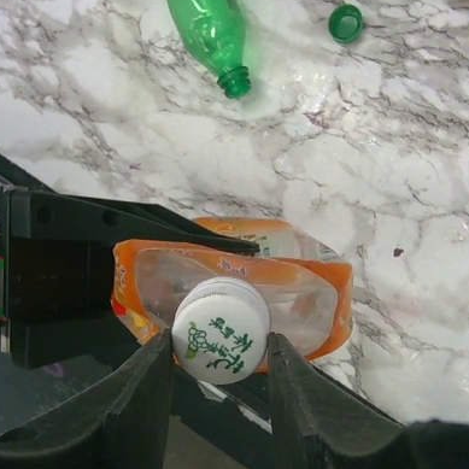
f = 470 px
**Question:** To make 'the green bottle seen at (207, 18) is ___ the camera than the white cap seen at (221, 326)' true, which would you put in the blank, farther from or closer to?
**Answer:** farther from

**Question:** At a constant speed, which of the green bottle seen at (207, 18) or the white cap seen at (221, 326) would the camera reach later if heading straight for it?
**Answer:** the green bottle

